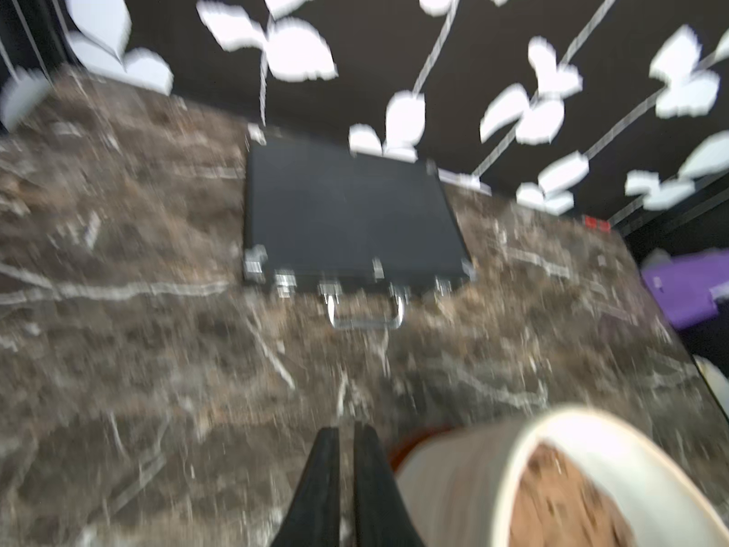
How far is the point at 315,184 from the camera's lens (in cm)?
38.5

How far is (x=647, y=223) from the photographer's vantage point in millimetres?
765

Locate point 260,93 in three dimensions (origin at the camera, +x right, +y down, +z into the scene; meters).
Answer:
(-0.168, -0.271, 0.476)

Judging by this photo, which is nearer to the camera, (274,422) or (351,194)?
(274,422)

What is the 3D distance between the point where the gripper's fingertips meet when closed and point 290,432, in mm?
233

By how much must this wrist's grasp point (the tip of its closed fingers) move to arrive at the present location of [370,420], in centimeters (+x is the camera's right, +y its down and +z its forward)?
(1.1, 9.8, 23.5)

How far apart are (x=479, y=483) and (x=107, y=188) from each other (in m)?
0.455

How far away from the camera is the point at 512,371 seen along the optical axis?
436mm

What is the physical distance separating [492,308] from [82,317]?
0.504 meters

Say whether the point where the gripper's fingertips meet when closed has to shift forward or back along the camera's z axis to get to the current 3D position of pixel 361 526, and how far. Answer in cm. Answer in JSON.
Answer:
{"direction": "back", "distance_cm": 3.4}

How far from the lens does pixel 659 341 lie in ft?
1.958

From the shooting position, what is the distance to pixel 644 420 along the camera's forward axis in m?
0.483

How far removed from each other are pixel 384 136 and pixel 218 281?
14.83 inches

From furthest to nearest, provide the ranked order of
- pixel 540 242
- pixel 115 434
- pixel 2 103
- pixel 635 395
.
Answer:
pixel 540 242, pixel 635 395, pixel 2 103, pixel 115 434

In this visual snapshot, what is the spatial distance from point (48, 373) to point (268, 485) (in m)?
0.209

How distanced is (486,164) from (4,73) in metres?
0.731

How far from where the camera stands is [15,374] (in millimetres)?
238

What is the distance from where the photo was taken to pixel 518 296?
20.26 inches

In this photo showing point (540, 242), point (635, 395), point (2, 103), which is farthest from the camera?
point (540, 242)

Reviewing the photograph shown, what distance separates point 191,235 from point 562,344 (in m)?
0.552

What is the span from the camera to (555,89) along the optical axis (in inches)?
19.76

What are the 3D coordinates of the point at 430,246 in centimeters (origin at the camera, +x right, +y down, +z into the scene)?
(8.4, -3.3, 40.6)

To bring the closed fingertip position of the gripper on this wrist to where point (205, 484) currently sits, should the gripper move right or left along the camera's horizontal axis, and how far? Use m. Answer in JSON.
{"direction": "left", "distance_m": 0.129}

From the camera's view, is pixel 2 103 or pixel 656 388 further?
pixel 656 388

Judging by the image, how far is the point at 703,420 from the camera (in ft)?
1.745

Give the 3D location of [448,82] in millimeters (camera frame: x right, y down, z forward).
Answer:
(129, -280, 481)

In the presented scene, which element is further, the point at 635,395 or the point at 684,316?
the point at 684,316
